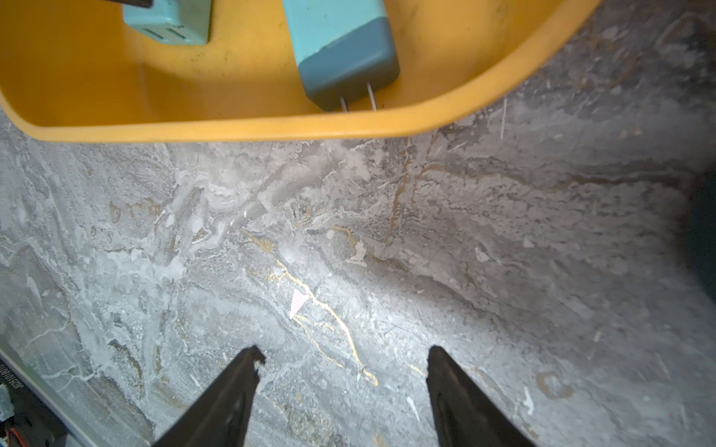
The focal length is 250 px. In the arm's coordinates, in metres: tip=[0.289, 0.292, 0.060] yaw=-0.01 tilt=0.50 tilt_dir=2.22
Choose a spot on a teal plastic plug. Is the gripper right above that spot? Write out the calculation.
Teal plastic plug: at (175, 22)
Going straight down, the gripper lands at: (374, 313)
Gap right in the picture ≈ -0.104 m
Gap up in the picture ≈ 0.146 m
Picture right, in the arm's axes = (cos(yaw), sin(yaw)) = (cos(-0.01), sin(-0.01)) = (1.000, -0.010)
Picture up, in the arm's axes = (-sin(yaw), cos(yaw)) = (0.010, 1.000)
Move = gap right * picture right + gap up * picture up = -0.104 * (1.000, -0.010) + 0.146 * (0.010, 1.000) = (-0.103, 0.147) m
Goal = tip + move = (0.289, 0.292) + (-0.103, 0.147) = (0.186, 0.439) m
Distance to move = sqrt((-0.103)^2 + 0.147^2) = 0.179 m
Lined up (within 0.02 m)? 0.179 >= 0.02, so no
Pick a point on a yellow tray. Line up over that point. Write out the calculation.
Yellow tray: at (93, 82)
Going straight down, the gripper lands at: (374, 313)
Gap right in the picture ≈ -0.166 m
Gap up in the picture ≈ 0.123 m
Picture right, in the arm's axes = (cos(yaw), sin(yaw)) = (cos(-0.01), sin(-0.01)) = (1.000, -0.010)
Picture up, in the arm's axes = (-sin(yaw), cos(yaw)) = (0.010, 1.000)
Move = gap right * picture right + gap up * picture up = -0.166 * (1.000, -0.010) + 0.123 * (0.010, 1.000) = (-0.165, 0.125) m
Goal = tip + move = (0.289, 0.292) + (-0.165, 0.125) = (0.124, 0.417) m
Distance to move = sqrt((-0.165)^2 + 0.125^2) = 0.207 m
Lined up before the move (within 0.02 m)? 0.207 >= 0.02, so no
